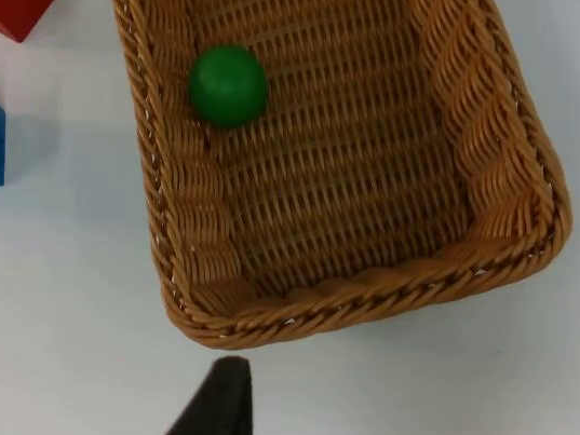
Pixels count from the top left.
How far does the green ball at column 228, row 86 lie from the point of view of this shot, in cm? Number only. Answer: 34.6
Could you estimate how far the spot at pixel column 358, row 429 is from the camera, in cm? Number only. Answer: 33.9
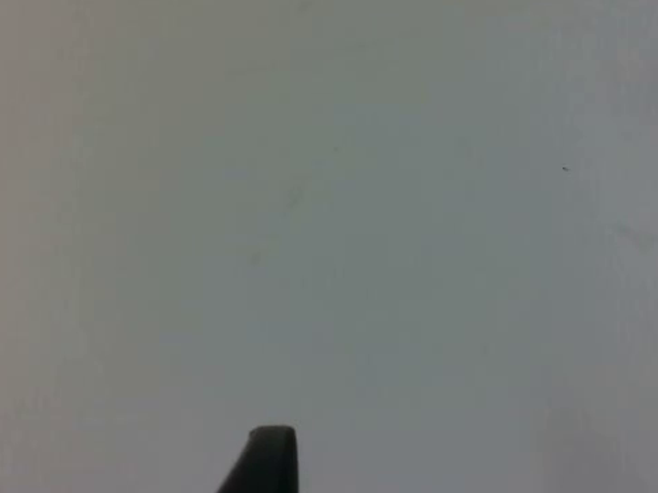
How far does the spot at pixel column 81, row 153 lie from the point of view of this shot, in cm? Number only. Answer: 57.2
Could you estimate how far the spot at pixel column 116, row 346 is from the camera, in cm? Number only. Answer: 46.5
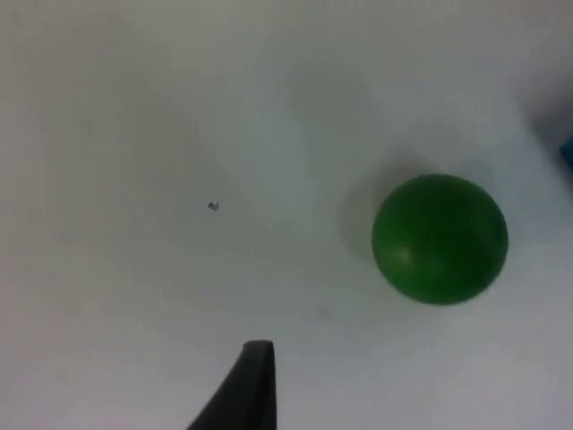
How far does the ball at column 439, row 238 lie from the point of view of this shot, in cm? Number only. Answer: 17.1
Could you estimate how far the spot at pixel column 194, row 60 is from the camera, in cm? Number only. Answer: 20.4
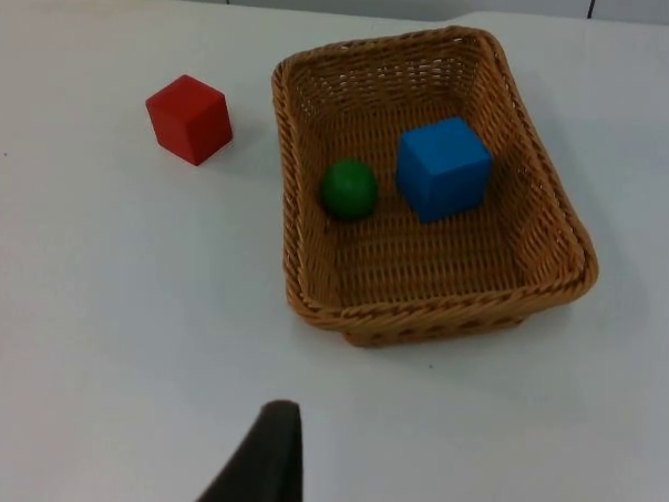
How far does the basket at column 310, row 301 lie from the point of view of this shot, in cm? Number only. Answer: 40.1
Could you estimate how far the red cube at column 189, row 118 is from the camera, in cm? Number only. Answer: 55.1
